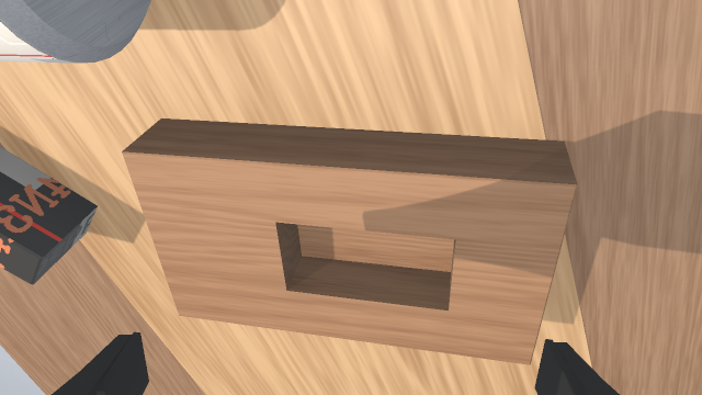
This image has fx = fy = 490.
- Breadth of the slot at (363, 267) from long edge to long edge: 3cm
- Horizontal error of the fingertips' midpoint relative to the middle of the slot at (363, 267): 2cm
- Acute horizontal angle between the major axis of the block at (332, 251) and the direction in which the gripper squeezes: 4°
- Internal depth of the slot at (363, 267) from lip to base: 2cm
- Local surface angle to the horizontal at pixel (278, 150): 90°
